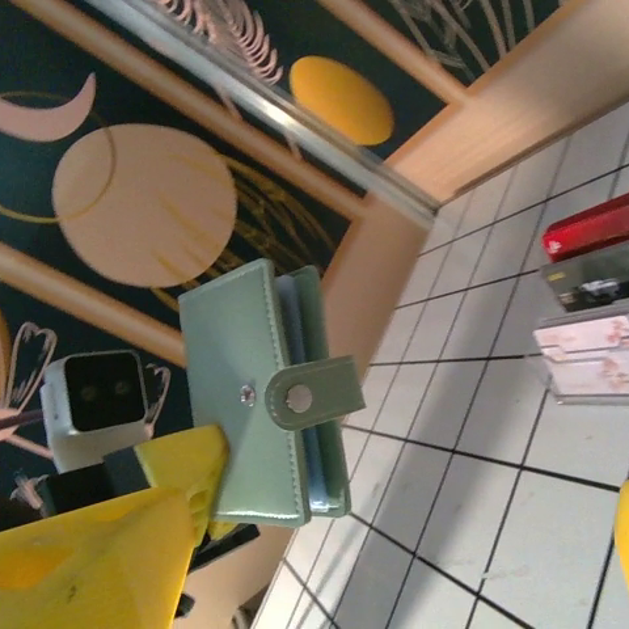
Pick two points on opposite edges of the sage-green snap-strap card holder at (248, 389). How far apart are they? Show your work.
Real size ≈ 10.3 cm
Opposite edges: (249, 263), (301, 524)
Size in the image = √((301 - 249)² + (524 - 263)²) = 266 px
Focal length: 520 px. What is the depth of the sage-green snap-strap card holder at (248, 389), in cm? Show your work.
Distance = focal length · real size / size in the image = 520 · 10.3 / 266 = 20.1 cm
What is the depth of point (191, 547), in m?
0.094
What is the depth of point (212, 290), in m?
0.226
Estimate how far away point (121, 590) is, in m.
0.072
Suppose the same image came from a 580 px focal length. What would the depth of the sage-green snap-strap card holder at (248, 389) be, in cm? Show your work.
Distance = focal length · real size / size in the image = 580 · 10.3 / 266 = 22.5 cm
